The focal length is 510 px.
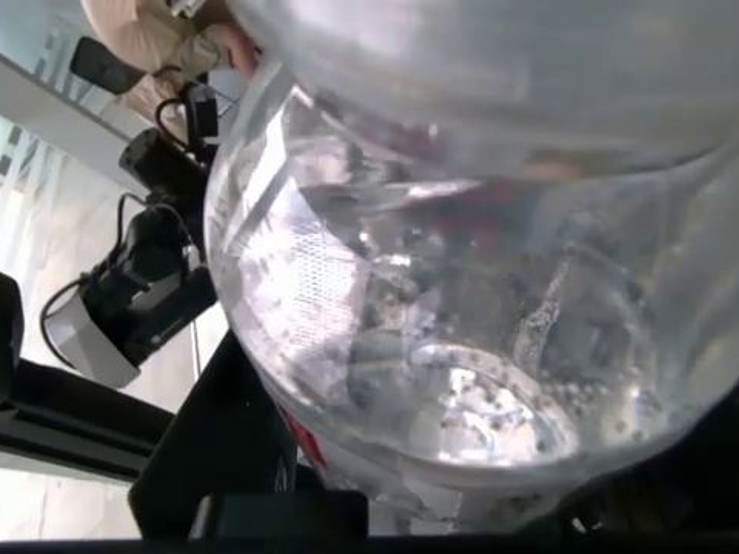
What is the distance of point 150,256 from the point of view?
60.6cm

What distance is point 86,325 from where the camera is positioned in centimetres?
63.5

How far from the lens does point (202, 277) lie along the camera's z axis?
65.8 cm

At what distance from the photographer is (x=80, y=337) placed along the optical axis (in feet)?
2.104

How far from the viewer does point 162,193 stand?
559 millimetres

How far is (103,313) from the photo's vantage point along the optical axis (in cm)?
64.0

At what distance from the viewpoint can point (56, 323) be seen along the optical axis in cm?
63.7
